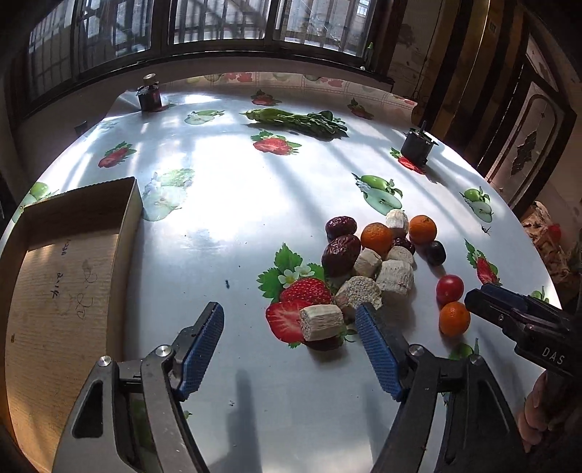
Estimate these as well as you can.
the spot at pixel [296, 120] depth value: 36.0 cm
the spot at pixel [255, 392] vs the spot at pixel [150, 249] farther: the spot at pixel [150, 249]
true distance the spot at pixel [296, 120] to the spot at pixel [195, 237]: 29.4 cm
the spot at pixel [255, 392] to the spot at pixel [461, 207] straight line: 41.9 cm
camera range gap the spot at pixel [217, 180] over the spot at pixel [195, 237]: 5.4 cm
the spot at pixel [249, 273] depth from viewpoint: 17.5 cm
